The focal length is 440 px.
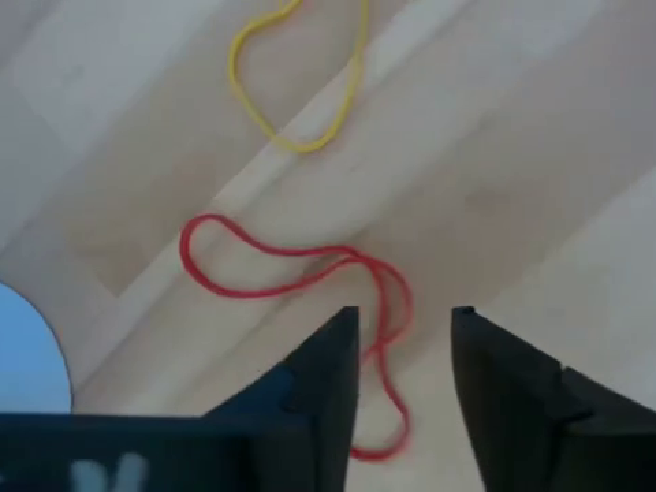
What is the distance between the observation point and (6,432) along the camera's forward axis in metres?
0.04

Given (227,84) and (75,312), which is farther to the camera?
(75,312)

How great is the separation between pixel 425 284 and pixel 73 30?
160 mm

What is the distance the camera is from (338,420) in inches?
2.84

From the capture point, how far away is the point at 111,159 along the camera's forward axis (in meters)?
0.17

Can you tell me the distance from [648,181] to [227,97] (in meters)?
0.15

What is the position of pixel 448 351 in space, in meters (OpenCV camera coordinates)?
(0.043, 0.038, 0.156)

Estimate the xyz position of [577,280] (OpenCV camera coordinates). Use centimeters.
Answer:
(8.5, 1.2, 14.5)

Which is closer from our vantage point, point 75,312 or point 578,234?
point 578,234

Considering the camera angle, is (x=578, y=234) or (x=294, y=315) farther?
(x=294, y=315)

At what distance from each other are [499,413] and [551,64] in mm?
118

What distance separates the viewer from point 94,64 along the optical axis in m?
0.17

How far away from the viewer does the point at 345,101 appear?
0.504ft

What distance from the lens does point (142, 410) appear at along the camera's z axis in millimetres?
180

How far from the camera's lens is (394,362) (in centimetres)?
16.0

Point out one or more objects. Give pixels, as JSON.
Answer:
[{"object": "yellow band", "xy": [306, 82]}, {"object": "red band", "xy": [299, 274]}]

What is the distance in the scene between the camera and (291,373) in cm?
7.0

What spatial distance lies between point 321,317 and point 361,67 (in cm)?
8.9
